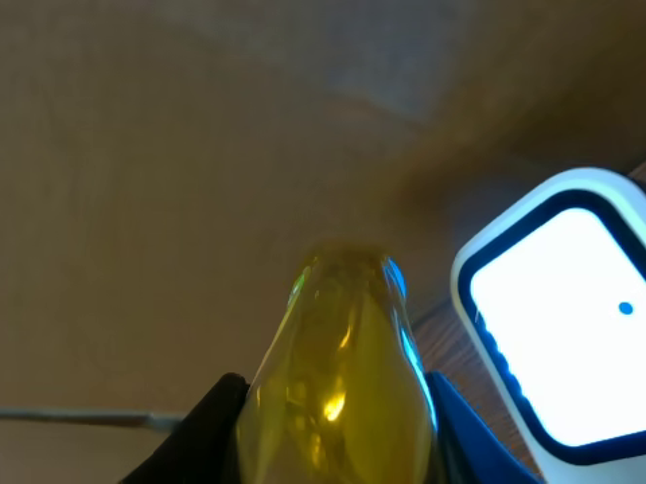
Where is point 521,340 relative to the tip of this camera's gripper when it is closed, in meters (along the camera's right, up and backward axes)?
(0.079, -0.005, -0.077)

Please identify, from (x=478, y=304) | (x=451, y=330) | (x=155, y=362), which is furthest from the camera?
(x=155, y=362)

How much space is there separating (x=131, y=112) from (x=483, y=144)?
6.36 inches

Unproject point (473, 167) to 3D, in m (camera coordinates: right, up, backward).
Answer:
(0.077, 0.038, -0.224)

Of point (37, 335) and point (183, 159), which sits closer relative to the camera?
point (183, 159)

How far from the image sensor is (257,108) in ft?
0.614

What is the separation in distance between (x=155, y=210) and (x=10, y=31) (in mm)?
103

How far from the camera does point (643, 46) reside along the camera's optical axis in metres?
0.174

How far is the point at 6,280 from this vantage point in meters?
0.289

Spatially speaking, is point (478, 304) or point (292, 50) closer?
point (292, 50)

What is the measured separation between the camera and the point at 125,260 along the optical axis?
0.276 meters

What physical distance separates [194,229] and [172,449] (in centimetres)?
20.2

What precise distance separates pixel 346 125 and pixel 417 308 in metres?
0.198

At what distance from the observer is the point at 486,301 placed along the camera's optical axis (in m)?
0.186

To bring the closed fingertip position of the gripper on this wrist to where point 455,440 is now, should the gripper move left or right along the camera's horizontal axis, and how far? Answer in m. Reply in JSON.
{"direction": "right", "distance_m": 0.020}

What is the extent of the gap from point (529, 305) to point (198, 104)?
15.7 cm

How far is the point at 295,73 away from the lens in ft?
0.574

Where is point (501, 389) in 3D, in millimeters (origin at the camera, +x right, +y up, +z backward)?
(74, -61, -180)

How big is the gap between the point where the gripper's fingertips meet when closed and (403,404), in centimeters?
2.3

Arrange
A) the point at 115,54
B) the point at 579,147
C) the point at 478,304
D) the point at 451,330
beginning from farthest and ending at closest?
the point at 451,330 > the point at 579,147 > the point at 478,304 > the point at 115,54

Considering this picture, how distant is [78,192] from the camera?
0.731 ft

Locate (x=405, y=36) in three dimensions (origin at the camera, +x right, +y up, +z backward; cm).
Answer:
(3.1, 7.8, -16.5)

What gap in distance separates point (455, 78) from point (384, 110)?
32 millimetres

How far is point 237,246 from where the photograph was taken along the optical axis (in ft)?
0.888

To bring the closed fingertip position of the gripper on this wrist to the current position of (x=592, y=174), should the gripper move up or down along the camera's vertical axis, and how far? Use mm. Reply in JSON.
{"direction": "up", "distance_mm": 57}

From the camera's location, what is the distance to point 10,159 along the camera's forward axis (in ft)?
0.663
